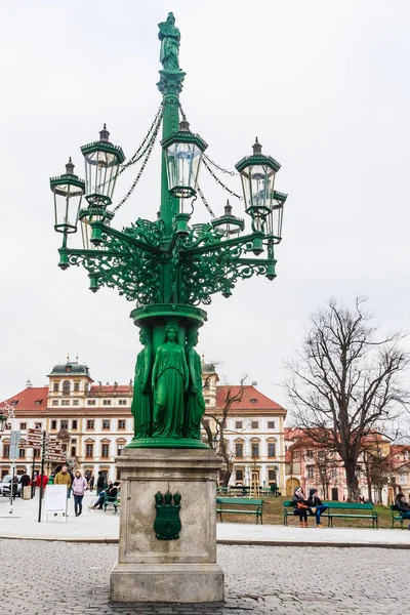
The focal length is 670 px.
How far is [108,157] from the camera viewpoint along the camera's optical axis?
7945 mm

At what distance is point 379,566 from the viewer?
11477mm

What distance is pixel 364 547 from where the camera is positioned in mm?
15000

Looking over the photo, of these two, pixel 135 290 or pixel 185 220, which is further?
pixel 135 290

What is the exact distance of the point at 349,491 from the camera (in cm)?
3606

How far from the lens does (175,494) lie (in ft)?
24.9

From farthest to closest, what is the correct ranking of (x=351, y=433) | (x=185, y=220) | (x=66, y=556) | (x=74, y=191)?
(x=351, y=433) > (x=66, y=556) > (x=74, y=191) > (x=185, y=220)

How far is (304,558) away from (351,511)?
14.1m

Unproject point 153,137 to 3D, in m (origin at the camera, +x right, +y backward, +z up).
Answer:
(-0.77, -9.94, 2.51)

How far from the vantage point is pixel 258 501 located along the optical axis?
21.5 m

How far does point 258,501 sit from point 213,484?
47.4ft

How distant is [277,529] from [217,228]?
36.3ft

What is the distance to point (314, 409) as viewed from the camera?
3797cm

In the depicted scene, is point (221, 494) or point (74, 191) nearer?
point (74, 191)

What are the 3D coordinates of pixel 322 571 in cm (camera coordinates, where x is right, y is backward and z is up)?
(183, -1047, -412)

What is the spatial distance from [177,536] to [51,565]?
4.12 m

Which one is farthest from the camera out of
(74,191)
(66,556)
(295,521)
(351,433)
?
(351,433)

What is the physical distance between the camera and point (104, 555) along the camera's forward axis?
1249 cm

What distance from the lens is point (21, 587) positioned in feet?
26.8

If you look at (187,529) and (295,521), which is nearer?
(187,529)

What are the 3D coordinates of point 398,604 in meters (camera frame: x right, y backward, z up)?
(2.16, -7.51, -3.32)

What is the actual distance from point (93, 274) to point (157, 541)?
3.53 m

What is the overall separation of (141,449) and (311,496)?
14624 millimetres
